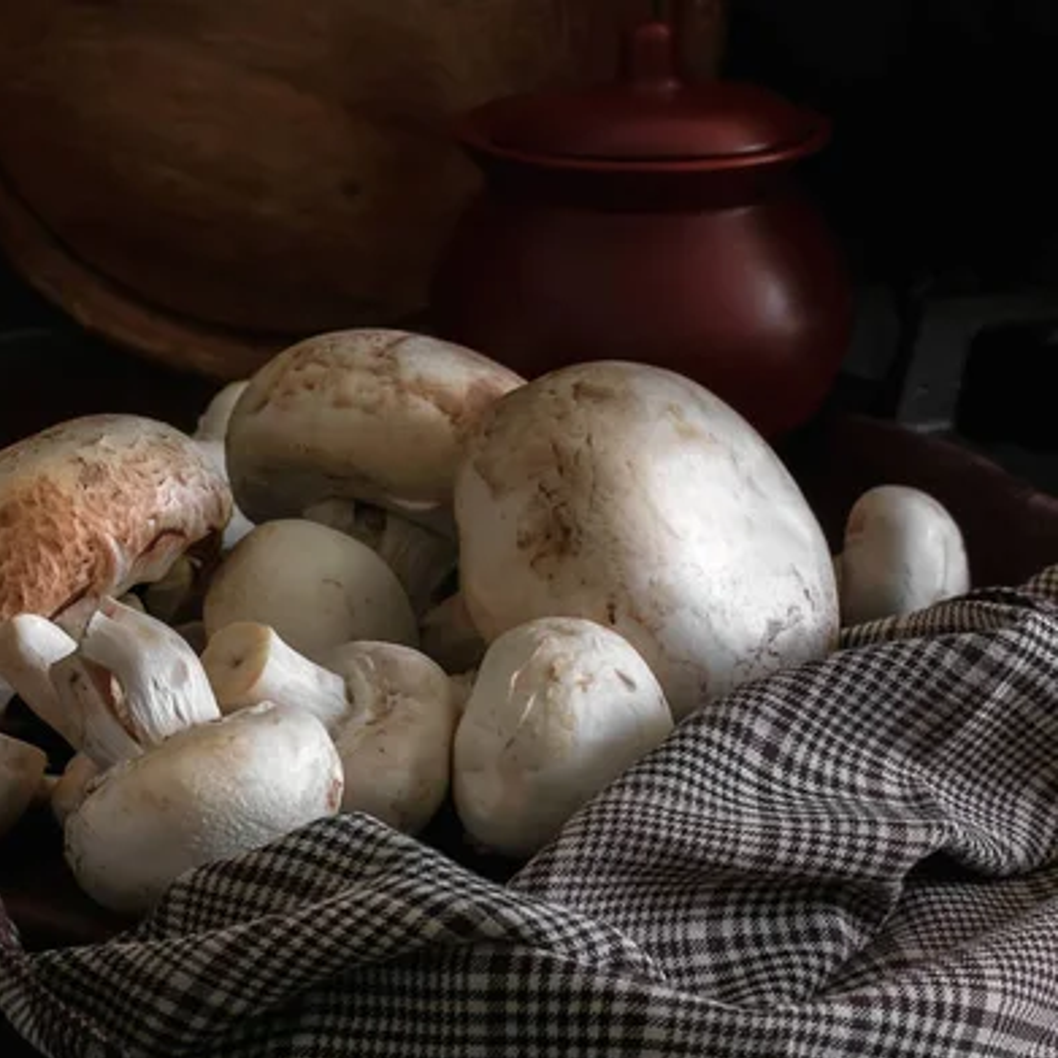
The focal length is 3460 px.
<question>Compute the real length of the glazed clay jar.
(A) 124 mm (B) 454 mm (C) 191 mm (D) 294 mm</question>
<answer>(A) 124 mm</answer>
<question>how long the pot lid in real life
(A) 99 mm (B) 224 mm (C) 149 mm (D) 66 mm</question>
<answer>(A) 99 mm</answer>
<question>Which of the pot lid and the tan mushroom cap at pixel 31,550 is at the front, depth-wise?
(A) the tan mushroom cap (B) the pot lid</question>
<answer>(A) the tan mushroom cap</answer>
<question>Where along the depth axis is the mushroom cap at pixel 645,529, counting from the camera?
(A) 338 mm (B) 1219 mm (C) 795 mm (D) 518 mm</question>
<answer>(C) 795 mm</answer>
<question>Length of the straight line joining the pot lid at pixel 648,115 and the tan mushroom cap at pixel 31,550?
(A) 281 mm (B) 486 mm</question>
<answer>(A) 281 mm</answer>
<question>Tell me the actual length of the mushroom cap at pixel 645,529.
(A) 316 mm (B) 94 mm (C) 173 mm</question>
<answer>(B) 94 mm</answer>
<question>Estimate the distance between the camera and the glazed clay jar.
(A) 1007 mm (B) 552 mm</question>
<answer>(A) 1007 mm</answer>
